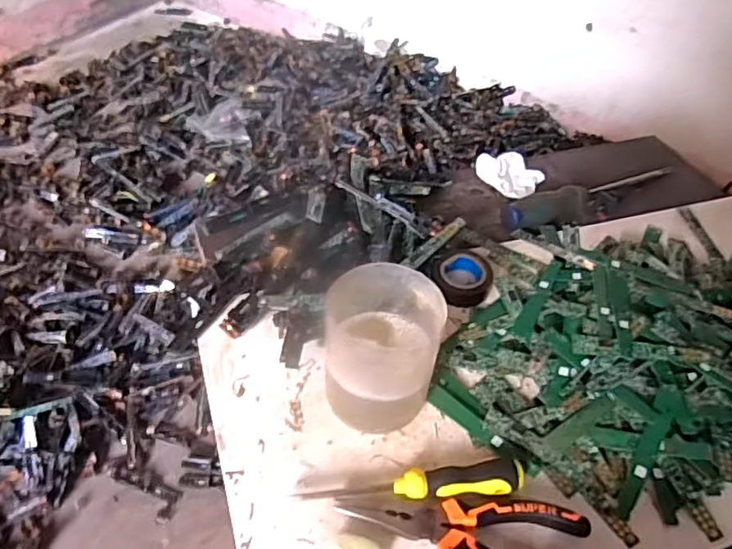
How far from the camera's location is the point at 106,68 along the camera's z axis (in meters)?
1.399

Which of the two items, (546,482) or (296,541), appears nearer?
(296,541)

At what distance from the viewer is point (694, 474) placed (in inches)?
16.41

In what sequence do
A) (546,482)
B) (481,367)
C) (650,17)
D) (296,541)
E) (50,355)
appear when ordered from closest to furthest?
1. (296,541)
2. (546,482)
3. (481,367)
4. (50,355)
5. (650,17)

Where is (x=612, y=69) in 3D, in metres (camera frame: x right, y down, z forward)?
(0.492, -0.408, 1.205)

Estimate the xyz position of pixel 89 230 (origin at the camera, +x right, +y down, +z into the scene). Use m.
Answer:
(-0.497, -0.079, 1.087)

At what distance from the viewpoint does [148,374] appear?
2.981 ft

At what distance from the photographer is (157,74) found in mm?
1394

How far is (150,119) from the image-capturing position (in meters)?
1.284

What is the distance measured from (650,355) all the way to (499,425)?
0.126 meters

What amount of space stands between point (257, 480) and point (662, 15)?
1113mm

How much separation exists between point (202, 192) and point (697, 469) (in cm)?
96.7

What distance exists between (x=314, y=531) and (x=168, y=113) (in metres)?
1.163

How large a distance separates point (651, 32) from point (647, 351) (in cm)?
91.0

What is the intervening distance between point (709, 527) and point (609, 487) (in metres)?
0.066

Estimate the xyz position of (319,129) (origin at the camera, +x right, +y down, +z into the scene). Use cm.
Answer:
(-10.0, -31.4, 130.7)

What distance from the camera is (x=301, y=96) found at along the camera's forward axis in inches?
54.36

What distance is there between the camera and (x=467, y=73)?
1371 mm

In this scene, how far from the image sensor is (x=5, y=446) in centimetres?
79.9

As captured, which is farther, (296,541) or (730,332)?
(730,332)

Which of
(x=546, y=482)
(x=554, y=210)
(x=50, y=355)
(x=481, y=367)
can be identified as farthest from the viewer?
(x=50, y=355)

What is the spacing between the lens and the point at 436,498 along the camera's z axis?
0.388 meters

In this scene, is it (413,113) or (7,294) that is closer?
(7,294)
